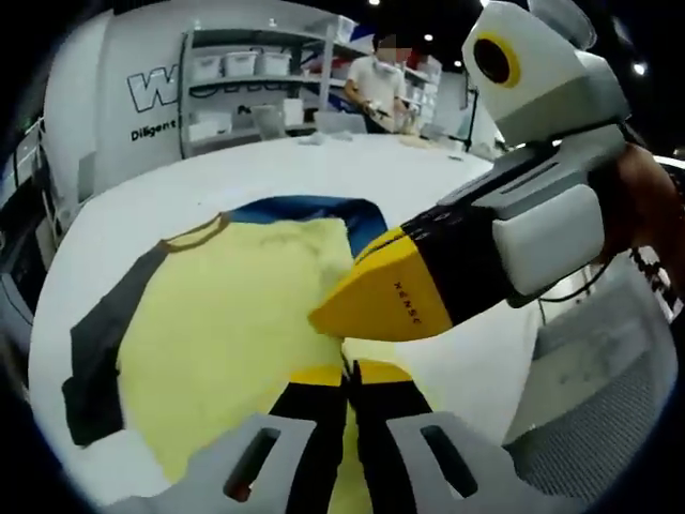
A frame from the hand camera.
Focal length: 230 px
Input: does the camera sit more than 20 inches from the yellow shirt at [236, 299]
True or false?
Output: false
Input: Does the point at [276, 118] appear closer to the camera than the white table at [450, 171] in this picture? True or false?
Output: false
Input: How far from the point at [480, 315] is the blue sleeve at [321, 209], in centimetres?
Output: roughly 26.9 centimetres
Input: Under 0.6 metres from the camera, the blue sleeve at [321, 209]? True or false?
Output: true
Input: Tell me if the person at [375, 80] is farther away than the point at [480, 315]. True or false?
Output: true
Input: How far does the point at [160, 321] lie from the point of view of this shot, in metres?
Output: roughly 0.172 metres
